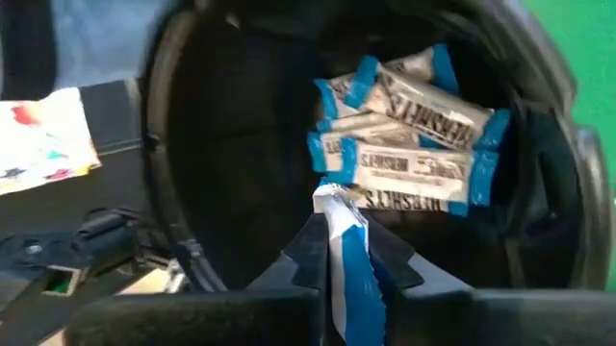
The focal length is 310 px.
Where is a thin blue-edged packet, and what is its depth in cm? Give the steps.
Location: (441, 174)
Endpoints: (342, 157), (492, 179)
Apparent span = √((492 − 342)² + (179 − 157)²) = 152 px
Physical span ≈ 9.6 cm
Distance from the camera = focal length × physical span ÷ apparent span = 310 × 9.6 ÷ 152 = 19.6 cm
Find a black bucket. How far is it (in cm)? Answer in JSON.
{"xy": [243, 53], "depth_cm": 16.6}
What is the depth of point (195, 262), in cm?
17.5
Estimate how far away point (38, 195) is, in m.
1.352
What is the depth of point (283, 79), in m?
0.214
